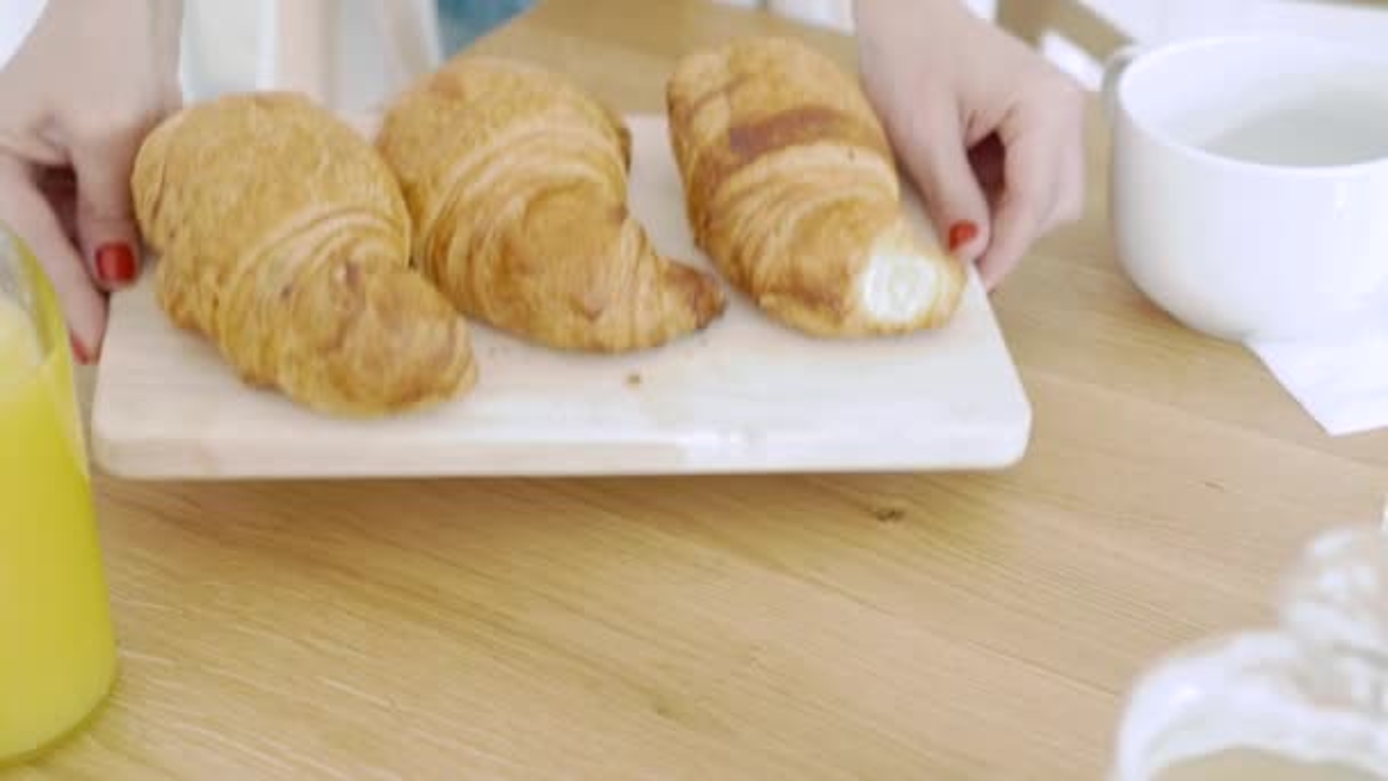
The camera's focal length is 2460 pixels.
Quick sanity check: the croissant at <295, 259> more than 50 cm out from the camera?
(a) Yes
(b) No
(a)
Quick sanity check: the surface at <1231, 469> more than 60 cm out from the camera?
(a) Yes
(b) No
(a)
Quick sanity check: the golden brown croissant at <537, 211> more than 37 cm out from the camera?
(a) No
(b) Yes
(b)
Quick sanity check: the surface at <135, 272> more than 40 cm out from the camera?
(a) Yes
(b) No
(a)
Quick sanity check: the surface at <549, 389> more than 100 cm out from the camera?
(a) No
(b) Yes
(a)
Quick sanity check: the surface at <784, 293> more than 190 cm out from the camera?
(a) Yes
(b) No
(b)
